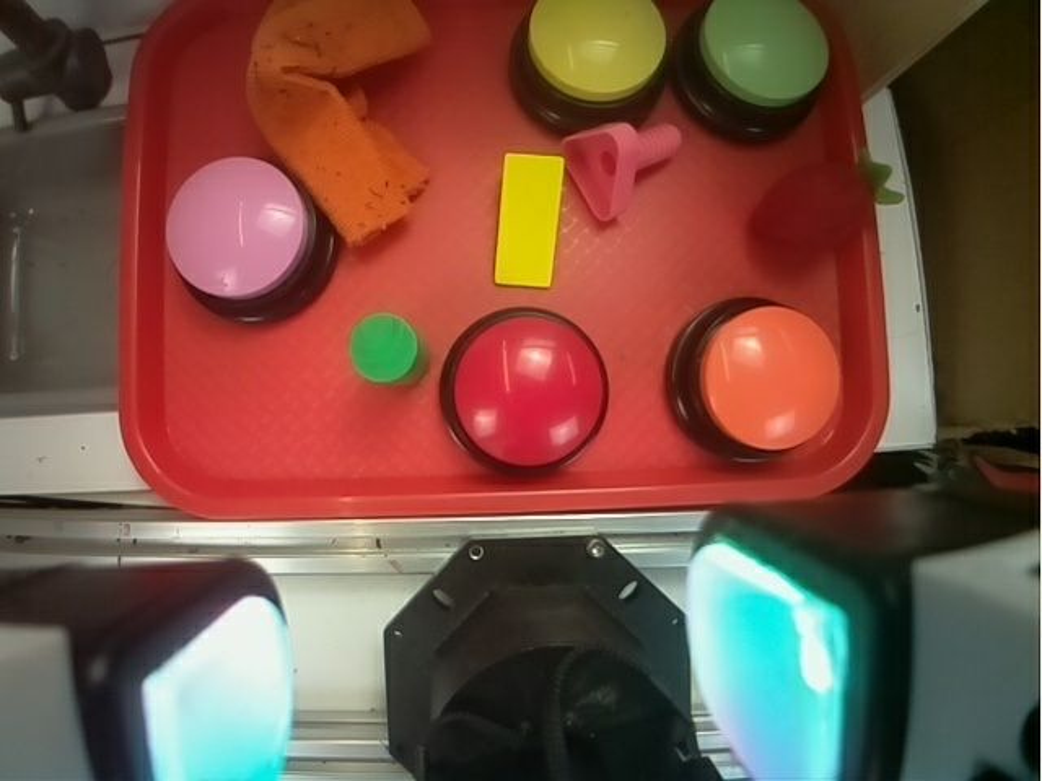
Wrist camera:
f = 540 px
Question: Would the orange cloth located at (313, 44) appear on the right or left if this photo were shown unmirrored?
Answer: Left.

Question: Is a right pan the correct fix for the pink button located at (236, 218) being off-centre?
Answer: No.

